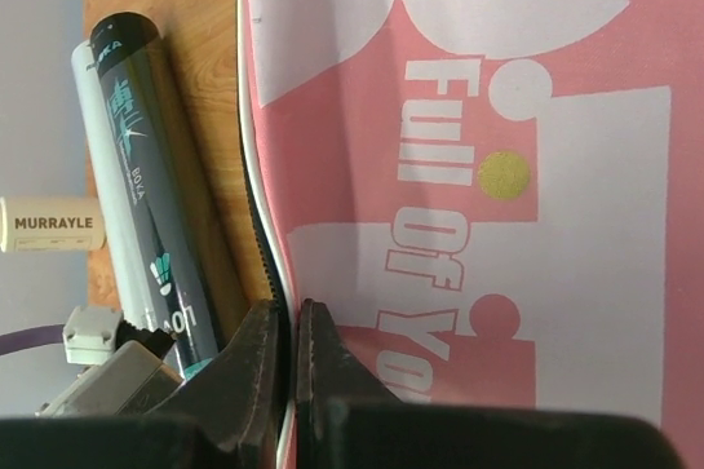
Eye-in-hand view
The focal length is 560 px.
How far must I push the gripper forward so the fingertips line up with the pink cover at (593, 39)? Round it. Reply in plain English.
Counting only the direction the gripper points, the pink cover at (593, 39) is ahead of the jaw tips by 6 centimetres.
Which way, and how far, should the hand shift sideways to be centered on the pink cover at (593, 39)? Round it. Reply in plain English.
The lateral offset of the pink cover at (593, 39) from the gripper fingertips is 9 centimetres right.
